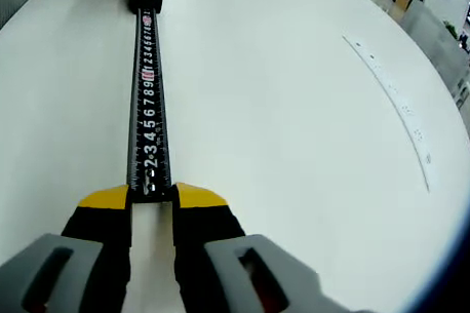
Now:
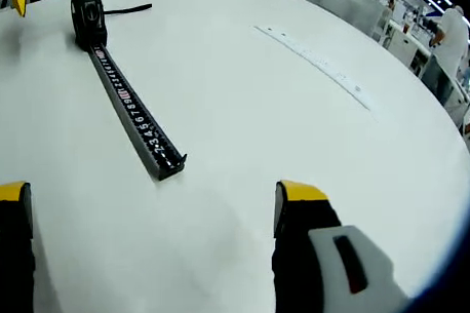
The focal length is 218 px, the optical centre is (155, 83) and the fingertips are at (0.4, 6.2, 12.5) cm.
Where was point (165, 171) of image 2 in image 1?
[141, 197]
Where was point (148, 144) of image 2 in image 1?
[140, 150]
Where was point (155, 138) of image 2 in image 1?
[155, 145]
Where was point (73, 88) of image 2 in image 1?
[101, 53]
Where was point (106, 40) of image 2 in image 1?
[160, 6]
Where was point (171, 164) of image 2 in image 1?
[155, 189]
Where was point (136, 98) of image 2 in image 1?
[160, 84]
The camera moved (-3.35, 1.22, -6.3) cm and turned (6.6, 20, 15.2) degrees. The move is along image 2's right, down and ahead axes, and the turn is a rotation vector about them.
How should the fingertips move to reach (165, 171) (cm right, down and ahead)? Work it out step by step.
In image 1: (141, 197)
Lens distortion: large, but it mostly cancels out here
Without the rotation = (141, 197) rotated by (-6.6, -20, -15.2) degrees = (96, 250)
Shift in y = 250 - 171 = 79 px
Pixels from centre = 250 - 83 = 167 px
Depth = (focal length × move down - pixels from centre × move ahead) / shift = (218 × 1.22 - 167 × (-6.3)) / 79 = (265.96 - (-1052.1)) / 79 = 1318.06 / 79 = 16.7 cm
Right of the camera ≈ 0.8 cm
Down from the camera ≈ 7.2 cm
Offset = (right, down, depth) - fingertips = (0.8, 7.2, 16.7) - (0.4, 6.2, 12.5) = (0.4, 1.0, 4.2) cm
Between the fingers? no
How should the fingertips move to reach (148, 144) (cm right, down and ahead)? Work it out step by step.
In image 1: (140, 150)
Lens distortion: small
Without the rotation = (140, 150) rotated by (-6.6, -20, -15.2) degrees = (82, 198)
Shift in x = 82 - 148 = -66 px
Pixels from centre = 82 - 155 = -73 px
Depth = (focal length × move right - pixels from centre × move ahead) / shift = (218 × (-3.35) - (-73) × (-6.3)) / (-66) = (-730.3 - 459.9) / (-66) = -1190.2 / (-66) = 18.0 cm
Right of the camera ≈ -0.6 cm
Down from the camera ≈ 5.2 cm
Offset = (right, down, depth) - fingertips = (-0.6, 5.2, 18.0) - (0.4, 6.2, 12.5) = (-1.0, -1.0, 5.5) cm
Between the fingers? no
